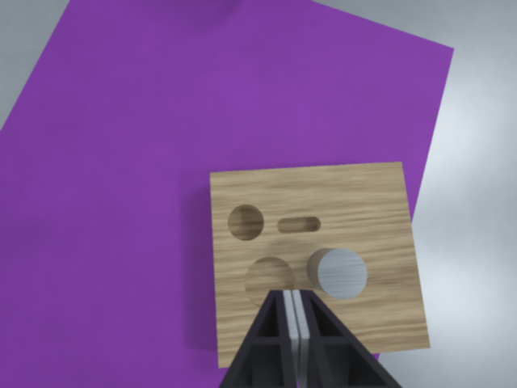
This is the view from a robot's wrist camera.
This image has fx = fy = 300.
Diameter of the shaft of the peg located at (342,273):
32 mm
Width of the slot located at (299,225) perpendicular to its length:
12 mm
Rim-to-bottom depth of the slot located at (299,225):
12 mm
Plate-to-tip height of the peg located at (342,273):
36 mm
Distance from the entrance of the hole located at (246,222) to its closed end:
20 mm
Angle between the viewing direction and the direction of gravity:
10 degrees
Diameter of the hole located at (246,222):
28 mm
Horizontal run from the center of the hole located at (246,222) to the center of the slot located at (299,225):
41 mm
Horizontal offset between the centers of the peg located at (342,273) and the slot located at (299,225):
40 mm
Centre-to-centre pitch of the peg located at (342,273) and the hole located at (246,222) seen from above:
72 mm
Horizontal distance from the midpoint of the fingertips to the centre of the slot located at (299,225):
47 mm
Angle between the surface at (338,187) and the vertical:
90 degrees
